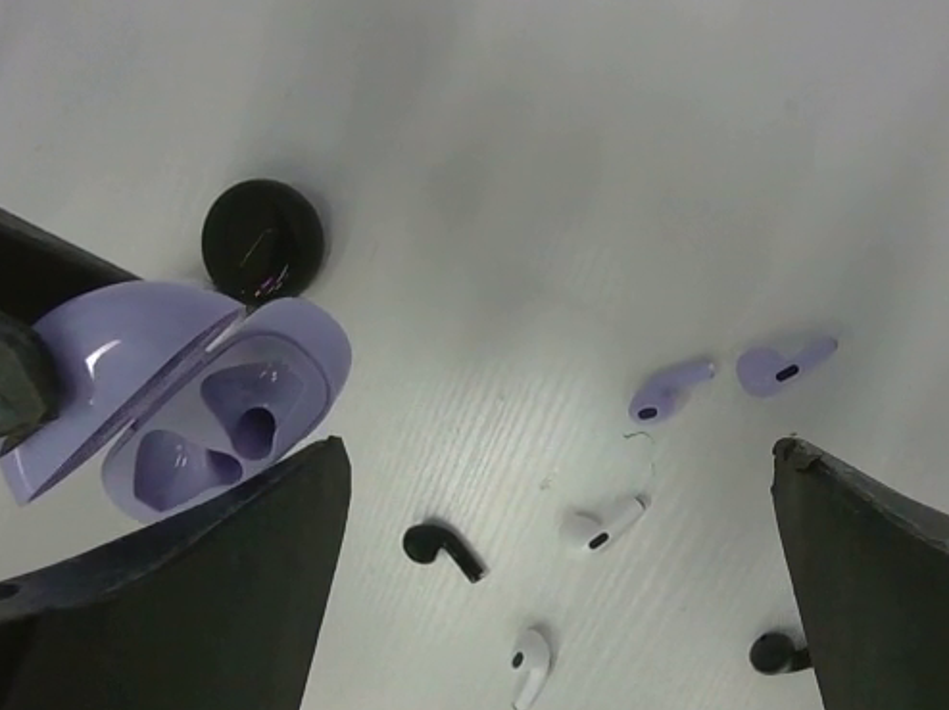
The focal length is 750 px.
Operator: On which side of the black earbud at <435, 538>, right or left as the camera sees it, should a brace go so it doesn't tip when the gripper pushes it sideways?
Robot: left
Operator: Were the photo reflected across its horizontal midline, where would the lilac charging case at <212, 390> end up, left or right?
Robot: left
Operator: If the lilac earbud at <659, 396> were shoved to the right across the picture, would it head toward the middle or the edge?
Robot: the edge
